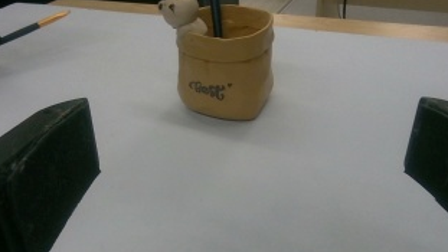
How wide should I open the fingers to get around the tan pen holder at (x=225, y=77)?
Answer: 7.3 cm
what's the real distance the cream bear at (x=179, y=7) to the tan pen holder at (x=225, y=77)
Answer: 6.0 cm
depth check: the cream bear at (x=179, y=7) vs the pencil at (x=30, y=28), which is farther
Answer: The pencil
